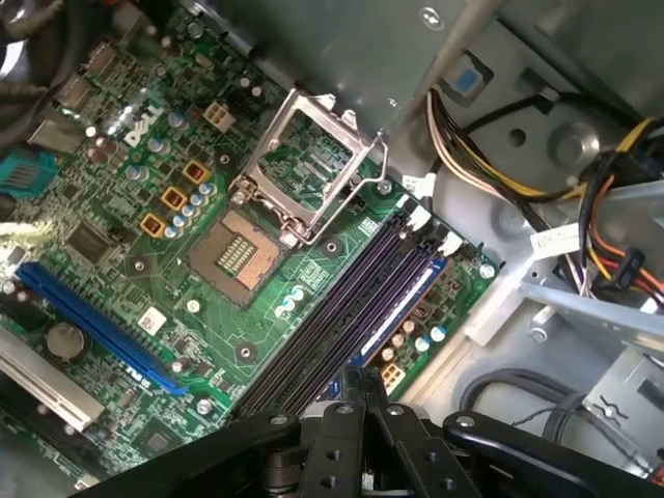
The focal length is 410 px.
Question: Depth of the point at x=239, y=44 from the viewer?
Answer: 223 millimetres.

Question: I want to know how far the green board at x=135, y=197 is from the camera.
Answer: 224 millimetres.

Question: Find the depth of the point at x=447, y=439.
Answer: 102 millimetres.

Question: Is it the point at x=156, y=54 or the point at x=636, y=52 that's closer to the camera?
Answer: The point at x=636, y=52.

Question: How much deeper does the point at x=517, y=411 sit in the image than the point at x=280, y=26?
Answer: 75 millimetres.

